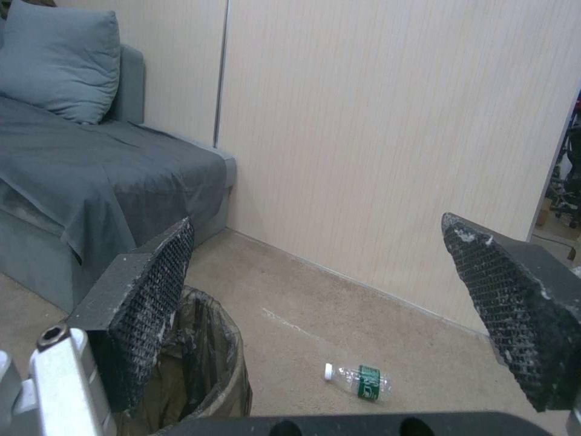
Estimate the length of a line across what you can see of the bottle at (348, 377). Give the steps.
Real size ≈ 19.9 cm
Endpoints: (325, 371), (390, 389)
Size in the image = sqrt((390 - 325)^2 + (389 - 371)^2) = 67 px
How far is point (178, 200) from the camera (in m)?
1.036
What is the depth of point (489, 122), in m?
1.053
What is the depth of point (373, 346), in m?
1.005
